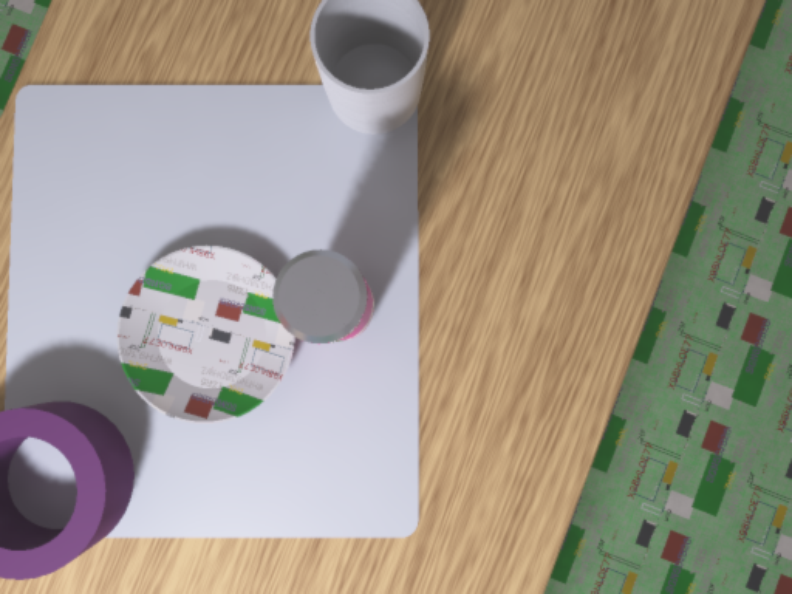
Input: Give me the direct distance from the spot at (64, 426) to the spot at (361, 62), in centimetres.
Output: 33.9
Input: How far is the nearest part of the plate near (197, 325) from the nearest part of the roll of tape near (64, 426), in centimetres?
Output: 3.4
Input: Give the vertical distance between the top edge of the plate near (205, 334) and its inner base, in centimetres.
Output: 1.5
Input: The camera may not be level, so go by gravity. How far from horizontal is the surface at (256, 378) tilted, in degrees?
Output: 31
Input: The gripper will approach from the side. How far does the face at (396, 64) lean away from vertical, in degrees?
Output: 89
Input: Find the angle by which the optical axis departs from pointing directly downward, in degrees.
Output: 3
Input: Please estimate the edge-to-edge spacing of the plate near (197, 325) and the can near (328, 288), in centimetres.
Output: 0.7
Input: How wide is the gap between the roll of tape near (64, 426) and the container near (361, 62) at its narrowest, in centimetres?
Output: 28.6
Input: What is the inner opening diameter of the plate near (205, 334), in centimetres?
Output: 12.8
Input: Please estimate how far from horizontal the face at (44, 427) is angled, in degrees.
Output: 0
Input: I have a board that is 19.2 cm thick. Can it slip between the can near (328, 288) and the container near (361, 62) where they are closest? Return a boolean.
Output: False
